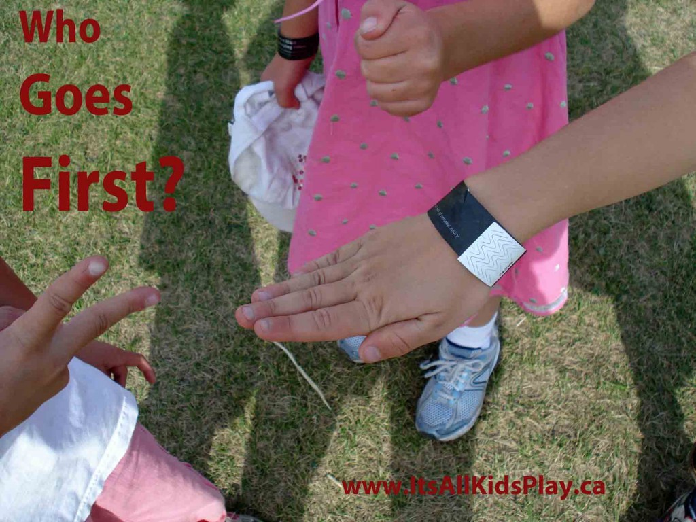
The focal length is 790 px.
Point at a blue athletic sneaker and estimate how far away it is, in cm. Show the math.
Location: (455, 388)
Edges: (429, 436), (496, 327)
Size in pixels = √((496 - 429)² + (436 - 327)²) = 128 px
True size ≈ 14.8 cm
Depth = focal length · true size / size in pixels = 790 · 14.8 / 128 = 91.3 cm
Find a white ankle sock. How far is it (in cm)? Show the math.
Location: (473, 335)
Edges: (450, 341), (494, 326)
Size in pixels = √((494 - 450)² + (341 - 326)²) = 46 px
True size ≈ 5.4 cm
Depth = focal length · true size / size in pixels = 790 · 5.4 / 46 = 92.7 cm
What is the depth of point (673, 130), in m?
0.571
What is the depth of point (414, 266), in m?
0.616
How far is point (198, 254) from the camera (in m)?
1.043
